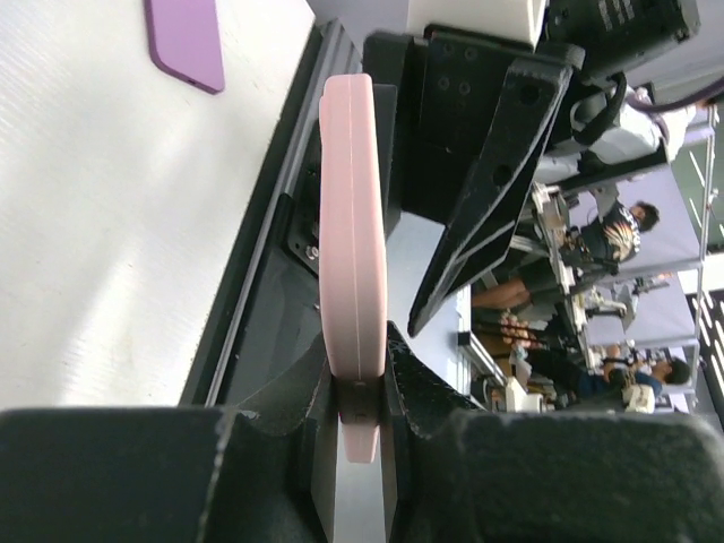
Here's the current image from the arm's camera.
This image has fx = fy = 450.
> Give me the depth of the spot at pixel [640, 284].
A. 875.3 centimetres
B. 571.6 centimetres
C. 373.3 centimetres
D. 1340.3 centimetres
C
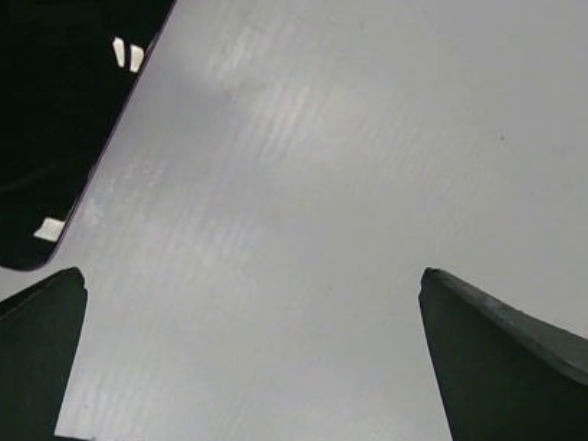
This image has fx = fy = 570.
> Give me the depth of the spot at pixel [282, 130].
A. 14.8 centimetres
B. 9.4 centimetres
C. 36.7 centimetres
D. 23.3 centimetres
D
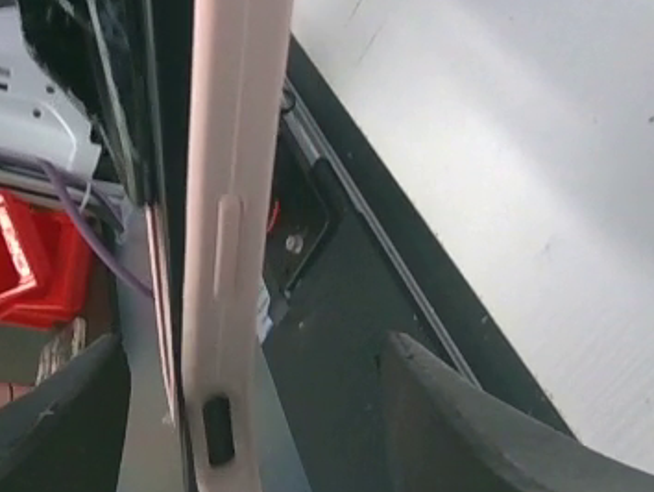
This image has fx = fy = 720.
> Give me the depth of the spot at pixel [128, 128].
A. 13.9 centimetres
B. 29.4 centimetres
A
